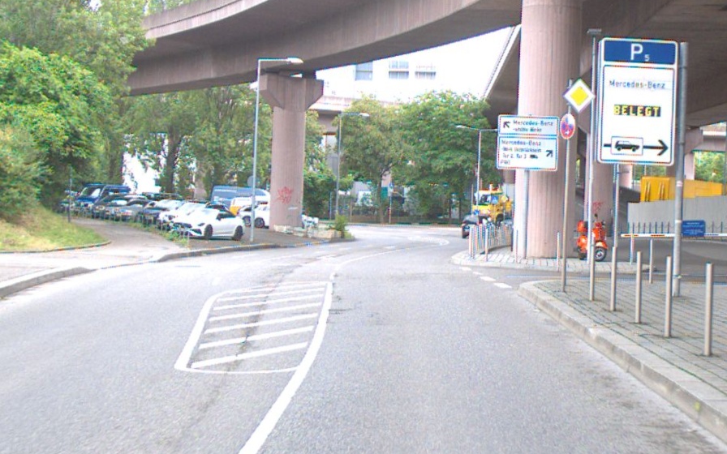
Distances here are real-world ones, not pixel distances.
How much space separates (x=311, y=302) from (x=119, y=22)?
119 feet

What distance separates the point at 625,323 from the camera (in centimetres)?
1684

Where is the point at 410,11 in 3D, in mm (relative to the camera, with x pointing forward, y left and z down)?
(59191, -2139, -9294)

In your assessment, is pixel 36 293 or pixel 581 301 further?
pixel 36 293

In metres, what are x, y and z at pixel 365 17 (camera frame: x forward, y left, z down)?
(65.97, -0.12, -10.06)

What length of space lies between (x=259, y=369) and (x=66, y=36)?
141 ft

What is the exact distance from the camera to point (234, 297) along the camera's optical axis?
23.1 m

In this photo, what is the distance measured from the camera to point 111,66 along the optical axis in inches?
2167

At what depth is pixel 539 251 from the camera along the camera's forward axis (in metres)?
42.4

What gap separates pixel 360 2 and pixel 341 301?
45.6 metres

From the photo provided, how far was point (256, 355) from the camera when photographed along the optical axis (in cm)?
1438

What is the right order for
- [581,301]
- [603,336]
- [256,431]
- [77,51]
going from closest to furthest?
[256,431], [603,336], [581,301], [77,51]

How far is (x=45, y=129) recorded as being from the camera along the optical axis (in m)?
47.0

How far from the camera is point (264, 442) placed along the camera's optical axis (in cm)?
892

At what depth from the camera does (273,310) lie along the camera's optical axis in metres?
20.5

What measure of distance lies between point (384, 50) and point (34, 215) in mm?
26853

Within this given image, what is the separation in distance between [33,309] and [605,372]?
10.6 metres

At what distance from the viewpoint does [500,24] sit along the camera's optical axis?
185 ft

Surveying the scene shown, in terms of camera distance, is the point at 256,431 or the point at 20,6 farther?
the point at 20,6

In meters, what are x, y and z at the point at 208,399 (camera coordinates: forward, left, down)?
(11.01, 1.28, 1.37)

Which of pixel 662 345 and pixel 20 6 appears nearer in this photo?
pixel 662 345

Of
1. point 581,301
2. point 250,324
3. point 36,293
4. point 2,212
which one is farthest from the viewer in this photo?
point 2,212

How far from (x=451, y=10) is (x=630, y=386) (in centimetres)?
4235
